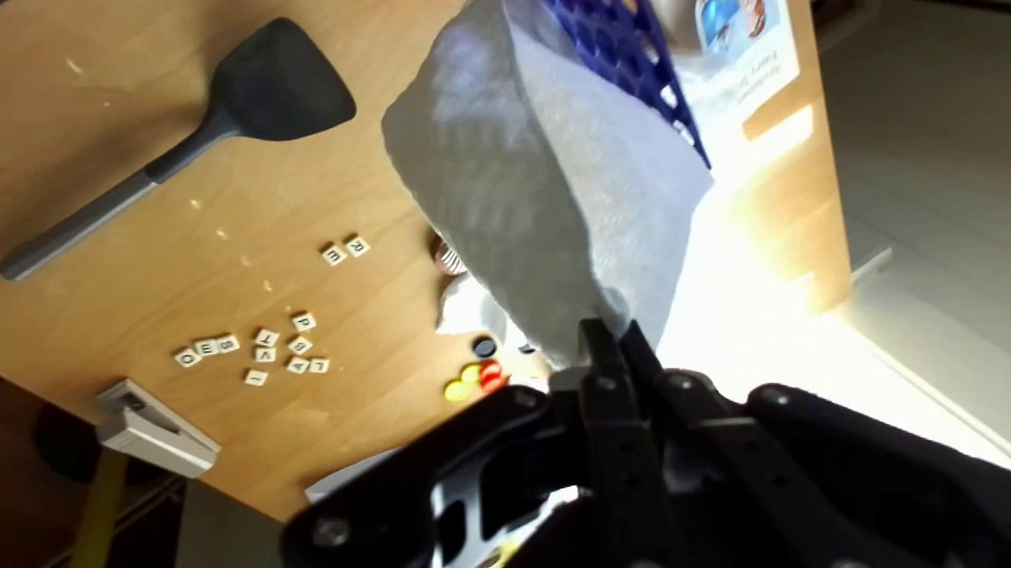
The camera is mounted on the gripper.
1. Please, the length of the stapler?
~140 millimeters
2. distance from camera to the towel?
~176 millimeters
